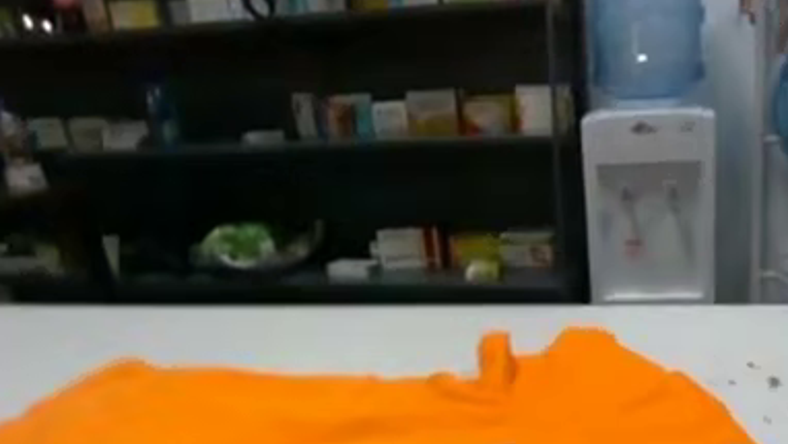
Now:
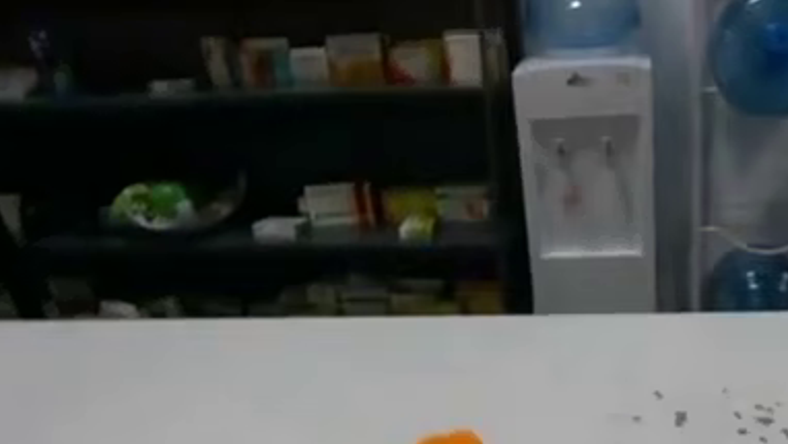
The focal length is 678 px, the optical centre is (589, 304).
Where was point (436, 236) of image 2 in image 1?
[501, 278]
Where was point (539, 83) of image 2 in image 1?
[606, 130]
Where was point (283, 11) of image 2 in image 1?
[369, 69]
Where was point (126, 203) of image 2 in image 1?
[215, 243]
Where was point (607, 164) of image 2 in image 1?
[670, 208]
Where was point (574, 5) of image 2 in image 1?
[640, 58]
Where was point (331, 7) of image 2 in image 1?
[412, 66]
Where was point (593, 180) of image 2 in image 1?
[656, 224]
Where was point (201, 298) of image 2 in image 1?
hidden
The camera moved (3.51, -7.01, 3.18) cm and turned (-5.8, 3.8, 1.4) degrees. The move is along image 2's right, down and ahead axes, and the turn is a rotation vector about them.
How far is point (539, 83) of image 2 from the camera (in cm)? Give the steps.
Same point in image 1: (606, 130)
Lens distortion: small
Without the rotation = (606, 130) rotated by (5.8, -3.8, -1.4) degrees = (556, 55)
Disparity in y = 55 - 83 = -28 px
Pixels from centre = 55 - 304 = -249 px
Depth = (focal length * move down - pixels from centre * move ahead) / disparity = (678 * (-7.01) - (-249) * 3.18) / (-28) = (-4752.78 - (-791.82)) / (-28) = -3960.96 / (-28) = 141.5 cm
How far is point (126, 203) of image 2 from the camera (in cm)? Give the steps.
Same point in image 1: (215, 243)
Lens distortion: small
Without the rotation = (215, 243) rotated by (5.8, -3.8, -1.4) degrees = (146, 179)
Disparity in y = 179 - 203 = -24 px
Pixels from centre = 179 - 304 = -125 px
Depth = (focal length * move down - pixels from centre * move ahead) / disparity = (678 * (-7.01) - (-125) * 3.18) / (-24) = (-4752.78 - (-397.5)) / (-24) = -4355.28 / (-24) = 181.5 cm
